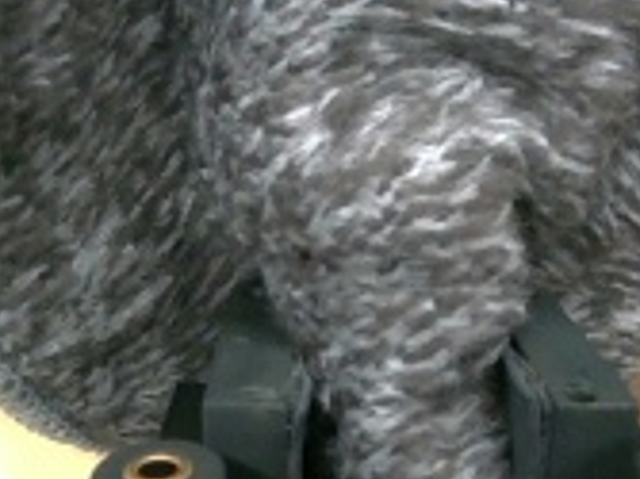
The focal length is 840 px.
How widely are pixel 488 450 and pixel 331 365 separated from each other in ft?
0.058

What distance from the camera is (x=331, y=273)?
83mm

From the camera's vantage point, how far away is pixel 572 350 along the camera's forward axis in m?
0.083

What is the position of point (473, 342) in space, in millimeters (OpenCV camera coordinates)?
(15, 10, 83)

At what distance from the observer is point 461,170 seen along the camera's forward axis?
0.082 meters

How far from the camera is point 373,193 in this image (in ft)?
0.267

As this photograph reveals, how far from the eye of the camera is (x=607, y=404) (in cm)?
7.4

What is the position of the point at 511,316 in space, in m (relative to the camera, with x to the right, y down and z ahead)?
(0.020, 0.008, 0.085)

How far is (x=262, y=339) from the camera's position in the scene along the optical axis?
88 mm

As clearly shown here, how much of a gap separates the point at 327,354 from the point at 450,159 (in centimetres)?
2.3

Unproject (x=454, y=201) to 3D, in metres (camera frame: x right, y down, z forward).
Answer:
(0.013, -0.004, 0.081)

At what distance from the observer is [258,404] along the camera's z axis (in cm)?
7.6

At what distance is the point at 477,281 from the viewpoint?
8.3 cm

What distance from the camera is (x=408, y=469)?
3.16 inches
